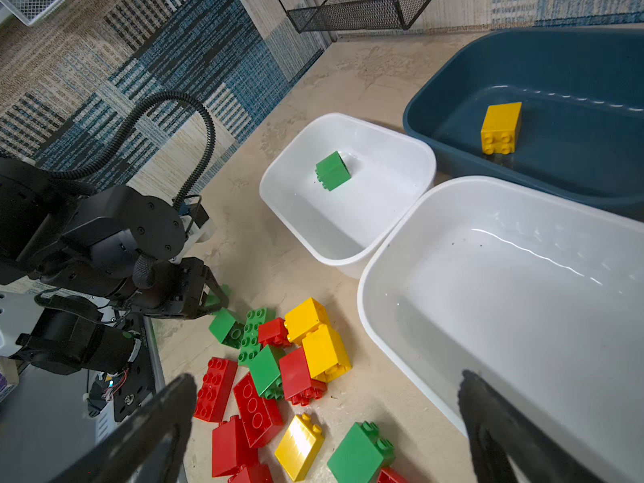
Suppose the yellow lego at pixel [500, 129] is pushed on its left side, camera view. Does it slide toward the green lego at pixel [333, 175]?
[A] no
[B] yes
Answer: A
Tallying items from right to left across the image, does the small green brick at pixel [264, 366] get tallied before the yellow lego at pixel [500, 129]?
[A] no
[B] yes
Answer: A
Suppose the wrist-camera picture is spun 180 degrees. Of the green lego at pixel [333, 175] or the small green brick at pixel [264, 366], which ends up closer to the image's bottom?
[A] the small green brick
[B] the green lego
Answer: B
